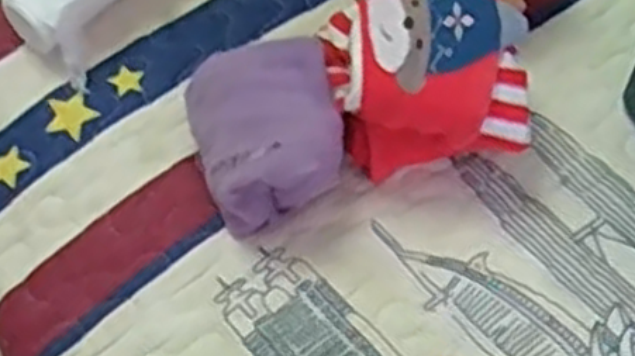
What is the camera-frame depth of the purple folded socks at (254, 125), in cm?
45.2
